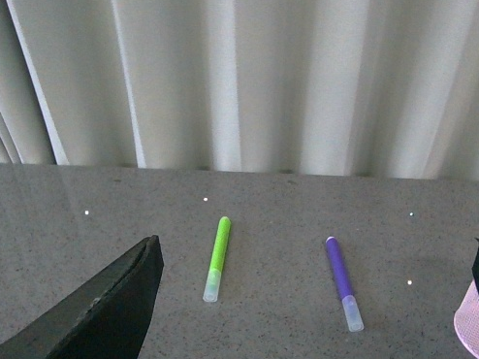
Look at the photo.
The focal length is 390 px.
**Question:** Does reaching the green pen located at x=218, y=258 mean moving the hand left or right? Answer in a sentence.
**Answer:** To center on the green pen located at x=218, y=258, the arm must translate left.

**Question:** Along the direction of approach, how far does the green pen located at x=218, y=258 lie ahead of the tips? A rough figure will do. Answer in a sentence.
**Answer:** Moving straight along its axis, the tool tip reaches the level of the green pen located at x=218, y=258 after 28 cm.

